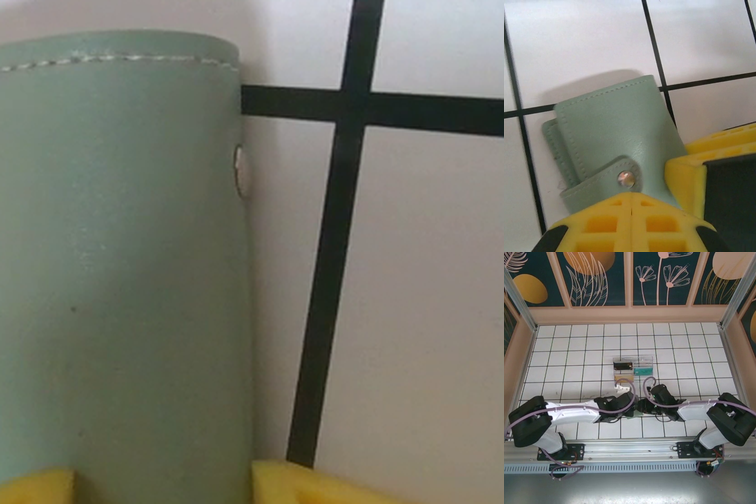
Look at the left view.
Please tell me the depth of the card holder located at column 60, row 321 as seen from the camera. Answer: 0.086 metres
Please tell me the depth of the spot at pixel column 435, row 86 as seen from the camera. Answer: 0.082 metres
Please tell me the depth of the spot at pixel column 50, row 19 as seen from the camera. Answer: 0.116 metres
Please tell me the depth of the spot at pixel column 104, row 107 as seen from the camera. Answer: 0.083 metres
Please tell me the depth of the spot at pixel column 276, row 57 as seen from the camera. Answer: 0.093 metres
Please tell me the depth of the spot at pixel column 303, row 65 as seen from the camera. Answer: 0.091 metres
